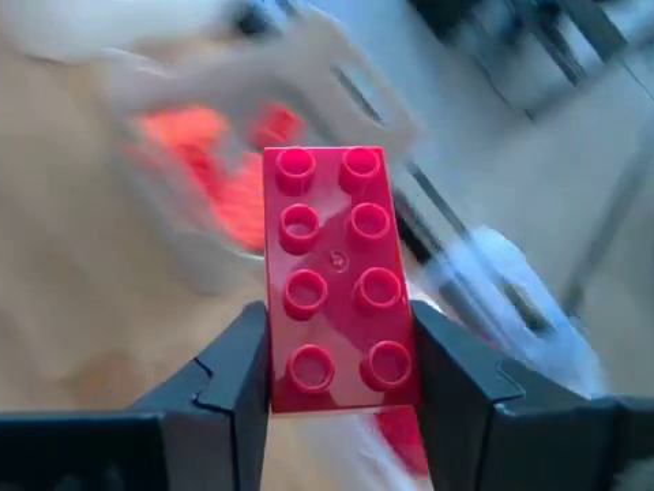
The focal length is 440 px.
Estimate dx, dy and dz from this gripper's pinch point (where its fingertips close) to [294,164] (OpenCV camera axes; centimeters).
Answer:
(-1.0, -3.9, 0.0)

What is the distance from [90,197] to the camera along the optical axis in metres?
0.259

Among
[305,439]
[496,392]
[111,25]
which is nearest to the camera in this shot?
[496,392]

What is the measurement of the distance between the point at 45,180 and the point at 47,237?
0.123 feet

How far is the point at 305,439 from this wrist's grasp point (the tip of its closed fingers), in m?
0.196

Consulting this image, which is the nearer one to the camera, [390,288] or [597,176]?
[390,288]

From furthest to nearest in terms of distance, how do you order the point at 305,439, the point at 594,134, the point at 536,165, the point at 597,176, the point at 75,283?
the point at 594,134
the point at 597,176
the point at 536,165
the point at 305,439
the point at 75,283

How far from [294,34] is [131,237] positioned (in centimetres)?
26.5

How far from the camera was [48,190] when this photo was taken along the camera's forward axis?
247 millimetres

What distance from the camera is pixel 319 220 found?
0.341 feet

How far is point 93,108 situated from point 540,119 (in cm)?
254.2

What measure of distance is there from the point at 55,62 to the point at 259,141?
5.96 inches

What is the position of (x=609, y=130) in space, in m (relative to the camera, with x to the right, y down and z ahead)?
(1.685, -0.689, 2.756)

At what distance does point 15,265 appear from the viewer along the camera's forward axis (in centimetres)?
22.2

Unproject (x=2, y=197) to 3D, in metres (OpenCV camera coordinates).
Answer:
(-0.182, -0.027, 0.232)

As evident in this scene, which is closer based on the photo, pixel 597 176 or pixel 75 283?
pixel 75 283

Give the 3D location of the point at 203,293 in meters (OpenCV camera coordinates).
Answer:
(-0.079, 0.031, 0.276)

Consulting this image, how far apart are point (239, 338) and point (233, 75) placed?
13.05 inches

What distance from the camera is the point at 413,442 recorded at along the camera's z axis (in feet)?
1.048

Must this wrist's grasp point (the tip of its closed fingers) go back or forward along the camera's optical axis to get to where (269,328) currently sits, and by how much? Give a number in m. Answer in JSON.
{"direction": "back", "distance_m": 0.017}

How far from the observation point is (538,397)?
0.213 feet

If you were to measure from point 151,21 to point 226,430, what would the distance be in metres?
0.372

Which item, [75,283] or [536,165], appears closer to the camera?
[75,283]

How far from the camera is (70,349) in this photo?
22.1 cm

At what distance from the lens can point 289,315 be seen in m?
0.093

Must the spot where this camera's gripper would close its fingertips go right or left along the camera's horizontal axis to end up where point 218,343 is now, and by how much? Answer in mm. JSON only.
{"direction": "left", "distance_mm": 22}

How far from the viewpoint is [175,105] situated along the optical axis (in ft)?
1.057
